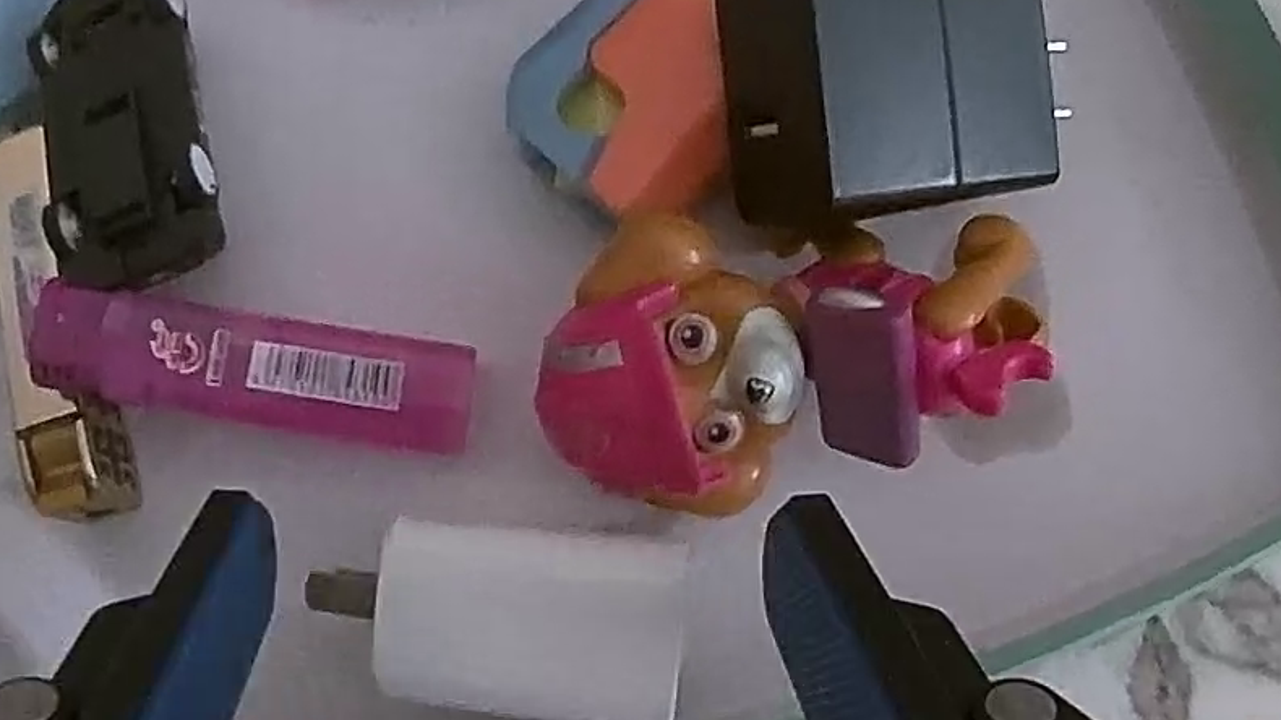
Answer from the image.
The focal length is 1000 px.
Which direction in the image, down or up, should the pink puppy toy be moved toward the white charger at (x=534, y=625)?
Down
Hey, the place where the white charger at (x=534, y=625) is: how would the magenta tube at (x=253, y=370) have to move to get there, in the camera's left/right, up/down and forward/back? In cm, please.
4.7 cm right, 2.9 cm down, 4.0 cm back
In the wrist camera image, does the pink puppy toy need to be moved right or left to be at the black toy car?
Left
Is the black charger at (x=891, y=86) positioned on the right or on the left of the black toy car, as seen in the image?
Right
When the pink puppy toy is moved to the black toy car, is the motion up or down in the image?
Up
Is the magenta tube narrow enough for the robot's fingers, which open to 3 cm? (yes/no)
Yes
